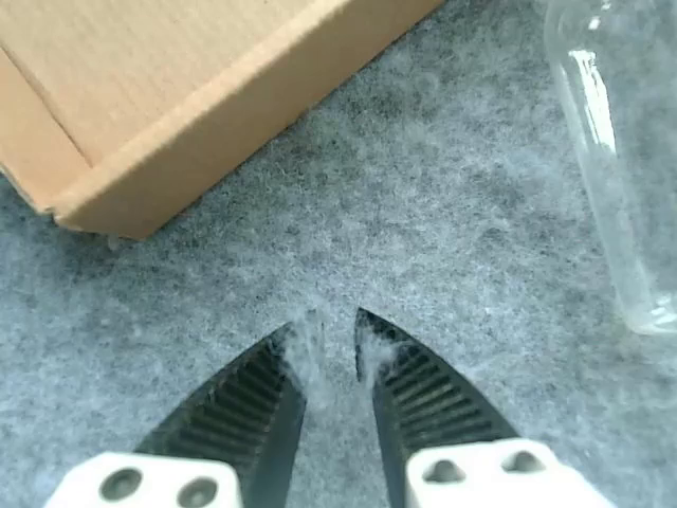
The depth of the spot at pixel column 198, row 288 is 0.137 meters.
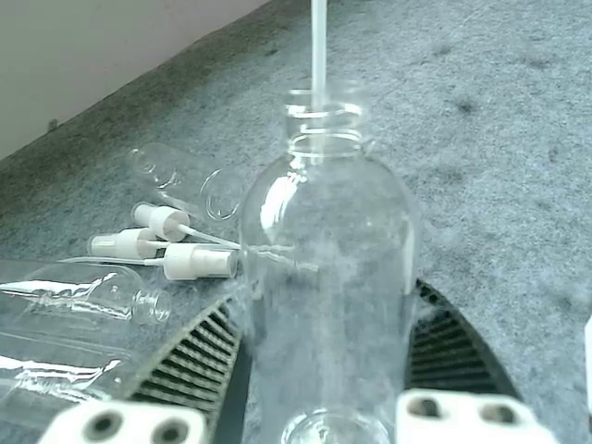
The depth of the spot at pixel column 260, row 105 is 0.408 meters.
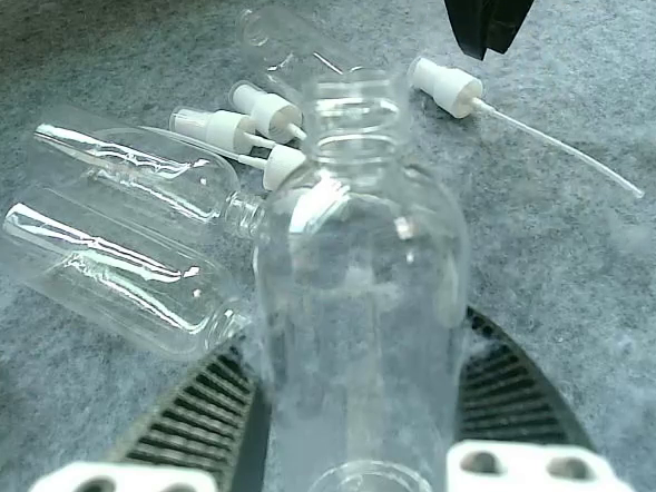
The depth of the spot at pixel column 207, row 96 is 0.299 meters.
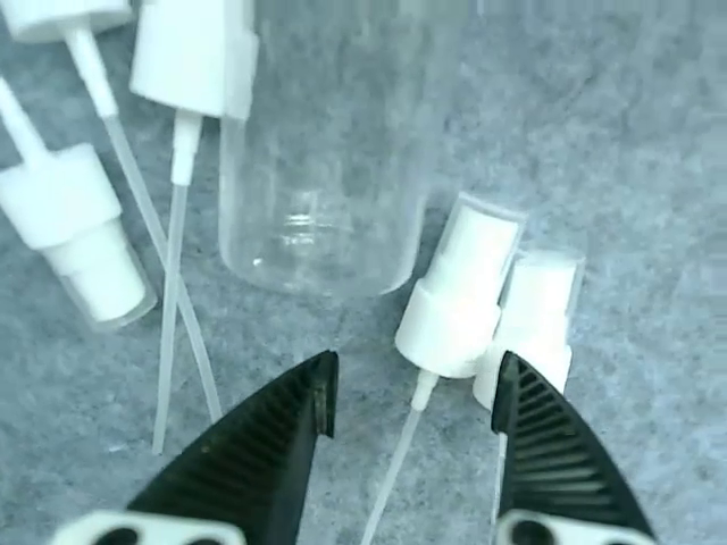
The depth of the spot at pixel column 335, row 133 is 0.122 meters.
